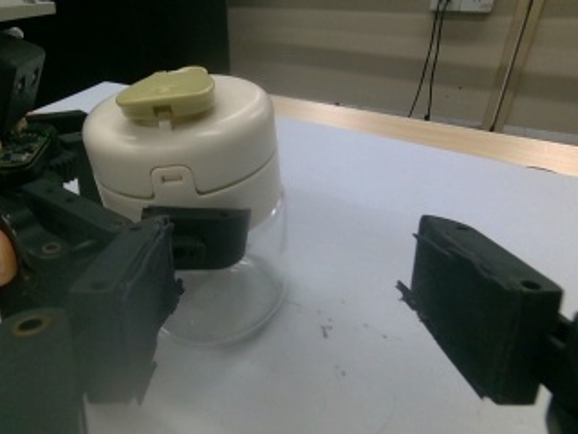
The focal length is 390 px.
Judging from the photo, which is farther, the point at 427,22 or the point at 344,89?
the point at 344,89

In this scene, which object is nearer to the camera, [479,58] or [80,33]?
[80,33]

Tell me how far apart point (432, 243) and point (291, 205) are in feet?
0.661

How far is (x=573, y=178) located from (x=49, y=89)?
916 millimetres

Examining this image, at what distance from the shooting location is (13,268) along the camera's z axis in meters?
0.113

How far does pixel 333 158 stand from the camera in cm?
34.8

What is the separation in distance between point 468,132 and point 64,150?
394mm

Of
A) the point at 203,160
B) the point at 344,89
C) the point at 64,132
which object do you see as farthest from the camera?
the point at 344,89

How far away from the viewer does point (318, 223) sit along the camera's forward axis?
0.276m

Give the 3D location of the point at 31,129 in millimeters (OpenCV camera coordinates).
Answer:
(-110, -38, 159)

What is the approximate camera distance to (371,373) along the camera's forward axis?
0.186 m

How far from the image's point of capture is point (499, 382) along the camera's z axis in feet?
0.252

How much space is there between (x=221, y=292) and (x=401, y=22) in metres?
1.370

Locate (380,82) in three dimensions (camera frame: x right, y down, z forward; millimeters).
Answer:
(327, -487, 1448)

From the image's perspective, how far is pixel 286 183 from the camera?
0.316 meters

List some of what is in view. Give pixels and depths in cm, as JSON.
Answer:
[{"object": "cream lid", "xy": [186, 143], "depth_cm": 13.1}]

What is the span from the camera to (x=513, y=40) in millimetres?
1222

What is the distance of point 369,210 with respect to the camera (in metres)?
0.286
